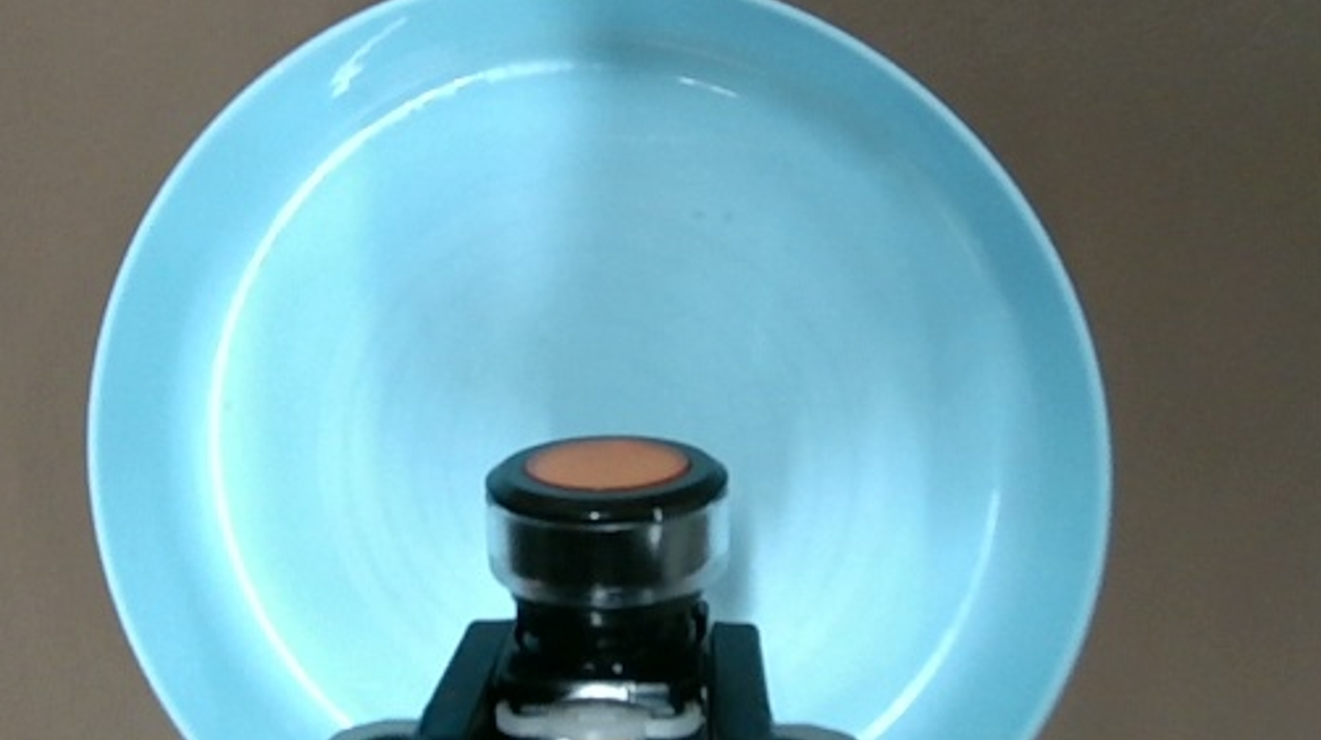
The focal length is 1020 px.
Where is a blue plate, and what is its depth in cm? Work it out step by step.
Position in the image: (534, 203)
Opposite edges: (96, 375), (1099, 379)
Apparent size = sqrt((1099 - 96)**2 + (379 - 375)**2) = 1003 px
True size ~ 18.2 cm
Distance = focal length * true size / apparent size = 1020 * 18.2 / 1003 = 18.5 cm
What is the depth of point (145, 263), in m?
0.185
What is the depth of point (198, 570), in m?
0.201
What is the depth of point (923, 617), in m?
0.198
